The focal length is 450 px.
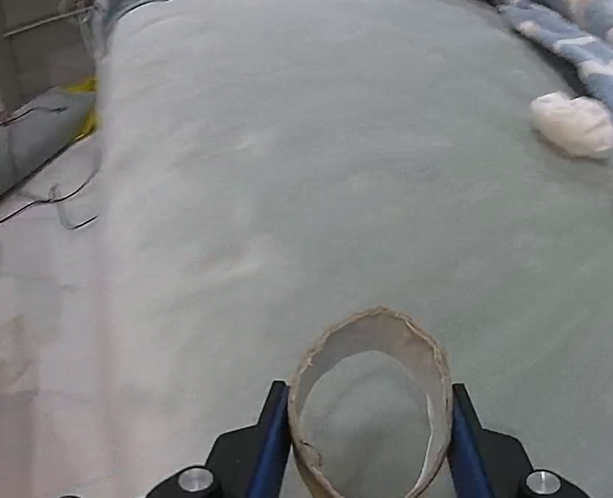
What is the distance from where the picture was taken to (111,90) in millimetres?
446

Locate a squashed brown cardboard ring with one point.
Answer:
(430, 353)

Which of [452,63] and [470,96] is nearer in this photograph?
[470,96]

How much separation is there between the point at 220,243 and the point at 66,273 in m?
0.720

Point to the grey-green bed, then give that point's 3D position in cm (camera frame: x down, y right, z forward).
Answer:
[298, 161], at (-5.5, -0.6, 28.2)

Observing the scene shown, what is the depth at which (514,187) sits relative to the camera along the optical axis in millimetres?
266

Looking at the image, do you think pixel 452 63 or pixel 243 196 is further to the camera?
pixel 452 63

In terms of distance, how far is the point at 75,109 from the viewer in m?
1.154

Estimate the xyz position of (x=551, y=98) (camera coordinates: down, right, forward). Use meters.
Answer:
(-0.120, 0.184, 0.299)

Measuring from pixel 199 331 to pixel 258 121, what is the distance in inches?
7.06

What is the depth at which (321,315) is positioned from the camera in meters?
0.196

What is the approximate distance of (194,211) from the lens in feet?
0.841

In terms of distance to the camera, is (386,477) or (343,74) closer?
(386,477)

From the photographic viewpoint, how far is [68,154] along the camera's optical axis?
3.634 ft

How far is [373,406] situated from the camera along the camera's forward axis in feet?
0.532

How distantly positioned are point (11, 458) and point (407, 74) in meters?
0.746

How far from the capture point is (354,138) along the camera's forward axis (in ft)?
0.989

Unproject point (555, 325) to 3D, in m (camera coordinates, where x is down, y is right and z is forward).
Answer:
(0.035, 0.114, 0.185)

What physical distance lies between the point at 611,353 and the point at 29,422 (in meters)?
0.752
